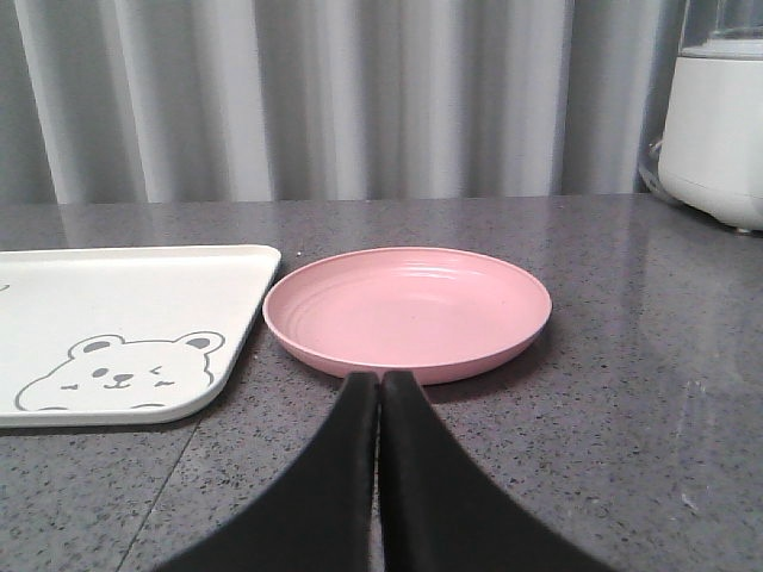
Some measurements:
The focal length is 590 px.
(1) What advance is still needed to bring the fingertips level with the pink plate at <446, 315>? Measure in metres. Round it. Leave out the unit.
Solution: 0.28
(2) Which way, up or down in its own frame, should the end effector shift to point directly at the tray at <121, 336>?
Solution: down
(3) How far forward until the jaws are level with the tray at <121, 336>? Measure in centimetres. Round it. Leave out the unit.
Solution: 27
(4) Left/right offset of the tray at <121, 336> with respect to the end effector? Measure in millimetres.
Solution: 178 left
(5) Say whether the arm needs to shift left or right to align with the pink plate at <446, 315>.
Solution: right
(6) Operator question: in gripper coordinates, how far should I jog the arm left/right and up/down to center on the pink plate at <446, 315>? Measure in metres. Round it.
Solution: 0.05 right; 0.11 down
